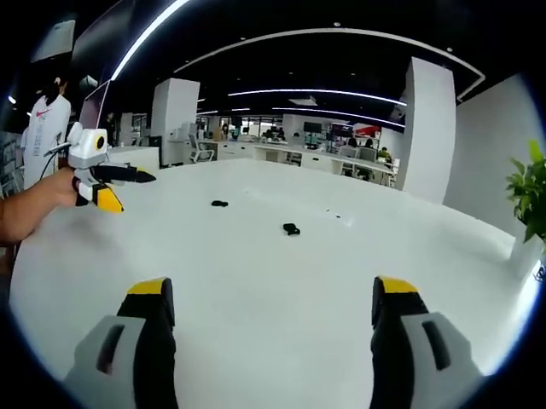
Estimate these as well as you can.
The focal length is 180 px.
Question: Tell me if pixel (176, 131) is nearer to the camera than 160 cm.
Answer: No.

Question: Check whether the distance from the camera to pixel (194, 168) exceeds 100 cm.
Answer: No.

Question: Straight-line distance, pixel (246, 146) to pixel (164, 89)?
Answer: 339 cm.

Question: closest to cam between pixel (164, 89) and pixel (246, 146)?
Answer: Pixel (246, 146).

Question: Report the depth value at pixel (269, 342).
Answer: 11 cm.

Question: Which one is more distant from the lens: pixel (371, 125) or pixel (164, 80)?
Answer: Pixel (371, 125).

